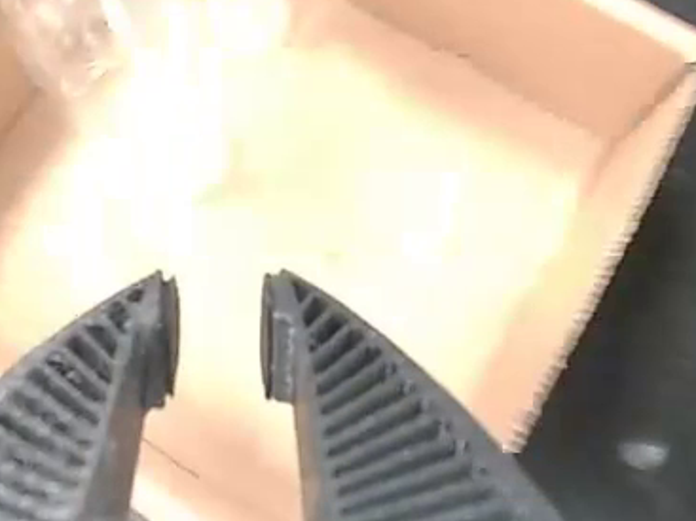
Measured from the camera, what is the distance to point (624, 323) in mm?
232

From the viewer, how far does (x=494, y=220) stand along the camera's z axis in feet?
0.78

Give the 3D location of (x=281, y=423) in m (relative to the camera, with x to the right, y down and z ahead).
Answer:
(-0.017, 0.041, 0.221)

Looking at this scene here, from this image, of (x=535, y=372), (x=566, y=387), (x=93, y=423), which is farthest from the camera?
(x=566, y=387)

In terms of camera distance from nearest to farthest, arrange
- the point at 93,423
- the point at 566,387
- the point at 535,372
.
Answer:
the point at 93,423 < the point at 535,372 < the point at 566,387

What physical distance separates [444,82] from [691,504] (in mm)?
123

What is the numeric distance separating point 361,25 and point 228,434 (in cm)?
12.1

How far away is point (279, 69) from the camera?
244 mm

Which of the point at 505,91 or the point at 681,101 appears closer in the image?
the point at 681,101

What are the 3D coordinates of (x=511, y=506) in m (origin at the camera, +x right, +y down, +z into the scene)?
(0.016, 0.025, 0.092)

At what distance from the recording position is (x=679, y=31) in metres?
0.20

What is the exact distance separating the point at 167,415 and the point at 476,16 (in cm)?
13.1

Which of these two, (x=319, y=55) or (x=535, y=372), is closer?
(x=535, y=372)

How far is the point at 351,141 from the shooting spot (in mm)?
239

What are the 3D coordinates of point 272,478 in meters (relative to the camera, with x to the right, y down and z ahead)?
(-0.019, 0.054, 0.217)

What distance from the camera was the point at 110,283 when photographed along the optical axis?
0.745 ft

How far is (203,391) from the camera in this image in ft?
0.73

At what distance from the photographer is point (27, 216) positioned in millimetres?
229

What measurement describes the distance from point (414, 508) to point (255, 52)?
179mm

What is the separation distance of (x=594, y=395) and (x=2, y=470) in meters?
0.17

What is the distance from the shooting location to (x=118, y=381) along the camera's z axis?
0.346ft

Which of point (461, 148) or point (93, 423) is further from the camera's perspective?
point (461, 148)

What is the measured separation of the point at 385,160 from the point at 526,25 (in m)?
0.05
